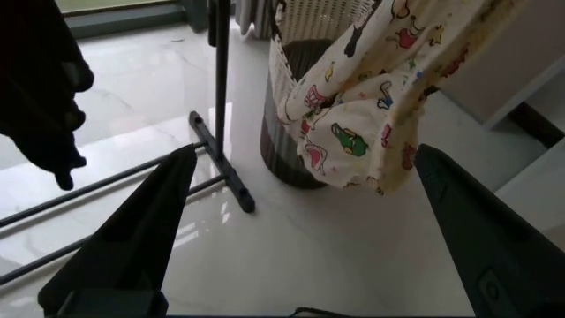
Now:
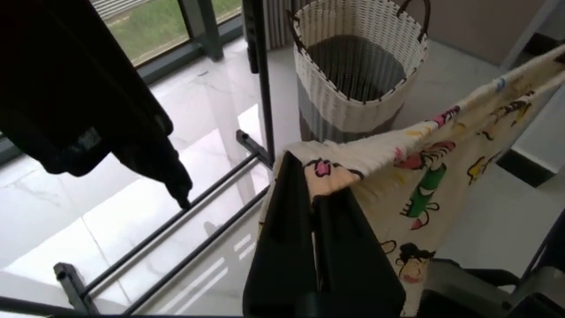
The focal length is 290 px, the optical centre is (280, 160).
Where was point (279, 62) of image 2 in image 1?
[265, 53]
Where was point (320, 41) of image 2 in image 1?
[307, 39]
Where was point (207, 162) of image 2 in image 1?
[149, 137]
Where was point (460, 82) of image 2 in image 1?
[441, 129]
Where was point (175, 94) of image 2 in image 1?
[139, 52]
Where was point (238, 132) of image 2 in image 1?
[193, 113]
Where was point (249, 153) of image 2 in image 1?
[197, 140]
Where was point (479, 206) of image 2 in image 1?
[426, 264]
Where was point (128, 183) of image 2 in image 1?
hidden
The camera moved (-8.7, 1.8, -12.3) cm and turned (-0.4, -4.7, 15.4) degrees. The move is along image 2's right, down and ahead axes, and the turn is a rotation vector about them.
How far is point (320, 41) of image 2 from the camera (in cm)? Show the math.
Same point in image 1: (307, 39)
Lens distortion: small
Without the rotation = (307, 39) rotated by (0.4, 4.7, -15.4) degrees = (297, 30)
Shift in x = 297 - 320 = -23 px
Pixels from centre = 297 - 280 = 17 px
Depth = (focal length × move right - pixels from centre × move ahead) / shift = (290 × (-8.7) - 17 × (-12.3)) / (-23) = (-2523 - (-209.1)) / (-23) = -2313.9 / (-23) = 100.6 cm
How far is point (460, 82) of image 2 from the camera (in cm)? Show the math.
Same point in image 1: (441, 129)
Lens distortion: small
Without the rotation = (441, 129) rotated by (0.4, 4.7, -15.4) degrees = (458, 78)
Shift in y = 78 - 82 = -4 px, too small to triangulate
Estimated depth ≈ 132.5 cm
